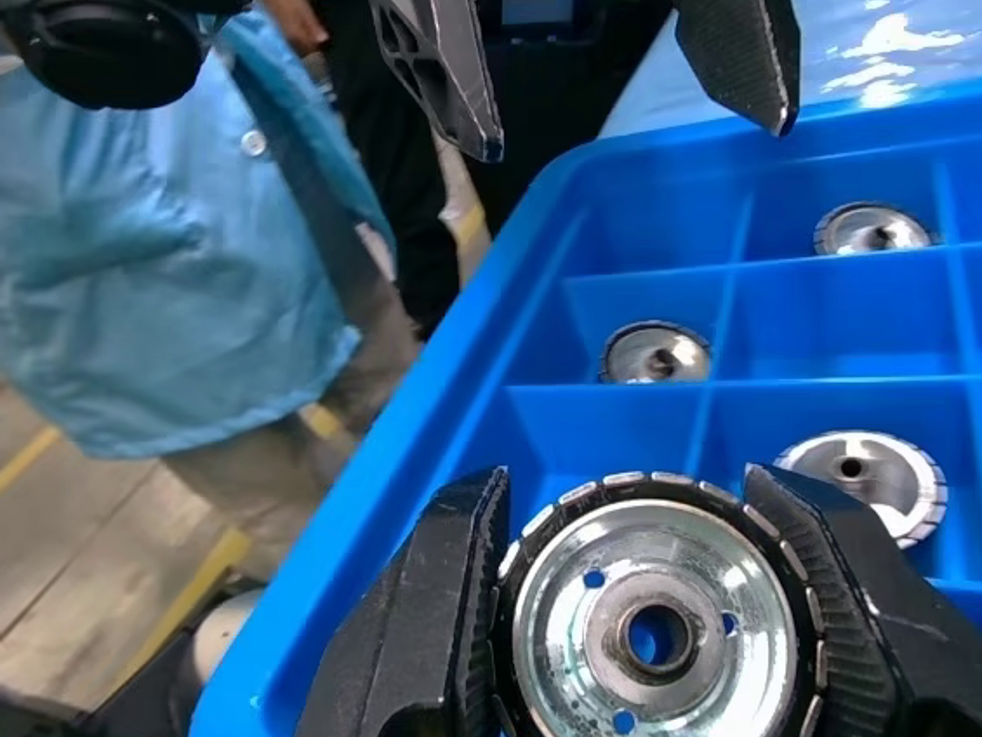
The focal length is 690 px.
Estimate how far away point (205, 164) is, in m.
0.608
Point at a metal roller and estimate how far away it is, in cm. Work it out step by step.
Location: (882, 470)
Edges: (818, 436), (940, 519)
Apparent span = √((940 − 818)² + (519 − 436)²) = 148 px
Physical span ≈ 3.0 cm
Depth = focal length × physical span / apparent span = 690 × 3.0 / 148 = 14.0 cm
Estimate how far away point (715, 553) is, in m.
0.078
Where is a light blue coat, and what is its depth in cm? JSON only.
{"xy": [132, 291], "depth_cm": 61.9}
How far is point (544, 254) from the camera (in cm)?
21.1
